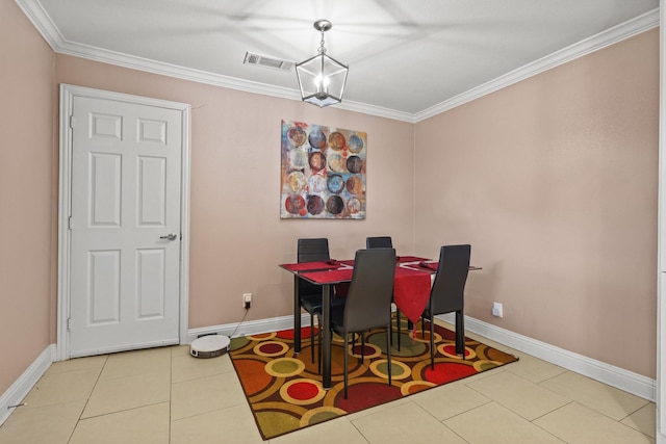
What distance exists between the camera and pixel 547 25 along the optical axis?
7.89 ft

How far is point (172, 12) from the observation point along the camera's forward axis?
2295mm

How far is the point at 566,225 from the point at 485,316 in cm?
120

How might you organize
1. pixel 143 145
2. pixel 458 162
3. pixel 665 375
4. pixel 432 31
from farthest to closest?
1. pixel 458 162
2. pixel 143 145
3. pixel 432 31
4. pixel 665 375

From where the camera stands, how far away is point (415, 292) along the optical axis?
8.18ft

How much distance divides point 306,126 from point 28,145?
234 cm

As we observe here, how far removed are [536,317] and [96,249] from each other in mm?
3834

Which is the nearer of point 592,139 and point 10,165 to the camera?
point 10,165

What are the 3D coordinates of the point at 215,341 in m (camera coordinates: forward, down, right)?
(3.01, 1.07, -1.05)

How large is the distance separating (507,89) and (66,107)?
3.88 metres

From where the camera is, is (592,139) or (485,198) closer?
(592,139)

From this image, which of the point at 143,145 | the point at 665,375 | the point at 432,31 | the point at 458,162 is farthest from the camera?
the point at 458,162

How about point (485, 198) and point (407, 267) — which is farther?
point (485, 198)

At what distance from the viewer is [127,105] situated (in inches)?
114

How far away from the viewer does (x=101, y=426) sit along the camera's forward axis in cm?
191

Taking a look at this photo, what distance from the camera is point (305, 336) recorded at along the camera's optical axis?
338cm

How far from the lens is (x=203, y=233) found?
322 centimetres

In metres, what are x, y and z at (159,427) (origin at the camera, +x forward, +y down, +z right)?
(1.91, 1.17, -0.99)

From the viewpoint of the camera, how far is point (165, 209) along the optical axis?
3047 millimetres

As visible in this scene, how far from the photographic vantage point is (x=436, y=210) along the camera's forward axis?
4070mm

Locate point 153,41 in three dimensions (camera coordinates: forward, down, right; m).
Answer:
(2.65, -1.43, -1.42)

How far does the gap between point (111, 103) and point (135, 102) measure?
0.59 feet

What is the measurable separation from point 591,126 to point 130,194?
3807 mm
